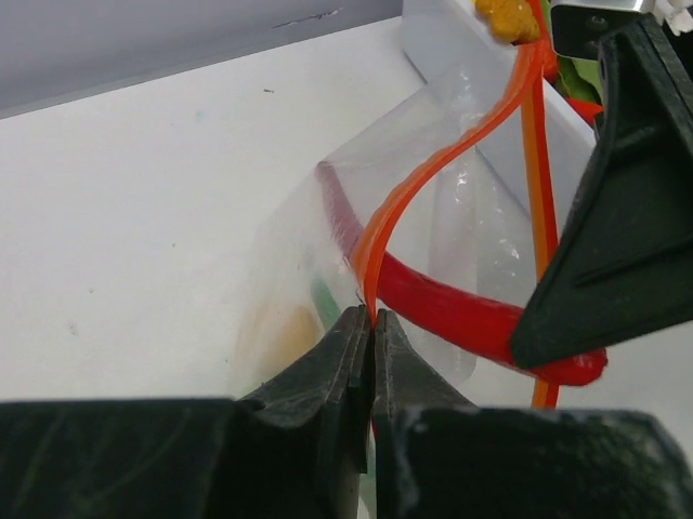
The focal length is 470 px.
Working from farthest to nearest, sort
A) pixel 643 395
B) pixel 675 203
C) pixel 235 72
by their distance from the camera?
1. pixel 235 72
2. pixel 643 395
3. pixel 675 203

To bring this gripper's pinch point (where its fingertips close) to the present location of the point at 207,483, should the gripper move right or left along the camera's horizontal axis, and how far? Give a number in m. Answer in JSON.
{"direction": "left", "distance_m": 0.018}

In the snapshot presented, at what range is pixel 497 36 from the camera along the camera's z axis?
388 millimetres

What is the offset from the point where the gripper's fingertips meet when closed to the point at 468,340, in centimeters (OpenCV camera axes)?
(3.9, 1.4, 3.4)

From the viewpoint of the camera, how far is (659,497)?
0.028 metres

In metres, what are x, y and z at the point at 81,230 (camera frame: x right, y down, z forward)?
(-0.237, -0.026, 0.445)

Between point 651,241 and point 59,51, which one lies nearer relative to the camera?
point 651,241

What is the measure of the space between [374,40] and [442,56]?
14.7cm

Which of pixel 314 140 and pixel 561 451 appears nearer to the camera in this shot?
pixel 561 451

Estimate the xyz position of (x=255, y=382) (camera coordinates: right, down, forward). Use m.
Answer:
(-0.071, 0.097, 0.378)

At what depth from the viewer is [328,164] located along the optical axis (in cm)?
49.5

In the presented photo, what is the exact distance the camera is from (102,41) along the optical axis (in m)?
0.545

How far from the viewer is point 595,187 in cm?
15.7

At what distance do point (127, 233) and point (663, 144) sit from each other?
42.7 cm

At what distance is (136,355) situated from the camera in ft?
1.268

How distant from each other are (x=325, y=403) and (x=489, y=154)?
0.462 meters

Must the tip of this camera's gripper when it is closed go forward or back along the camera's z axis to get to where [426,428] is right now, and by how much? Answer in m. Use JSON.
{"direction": "back", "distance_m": 0.117}

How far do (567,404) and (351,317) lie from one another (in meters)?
0.324

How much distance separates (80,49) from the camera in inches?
21.27

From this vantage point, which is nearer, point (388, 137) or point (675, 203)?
point (675, 203)

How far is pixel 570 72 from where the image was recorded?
418 millimetres

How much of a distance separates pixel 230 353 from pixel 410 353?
311 millimetres

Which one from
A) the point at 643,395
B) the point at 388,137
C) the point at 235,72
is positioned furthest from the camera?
the point at 235,72

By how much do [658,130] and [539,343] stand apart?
0.271 feet

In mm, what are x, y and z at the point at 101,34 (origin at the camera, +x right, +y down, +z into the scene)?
(-267, -247, 539)

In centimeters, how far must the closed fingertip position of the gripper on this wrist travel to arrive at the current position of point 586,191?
8.7

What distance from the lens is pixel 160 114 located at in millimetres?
527
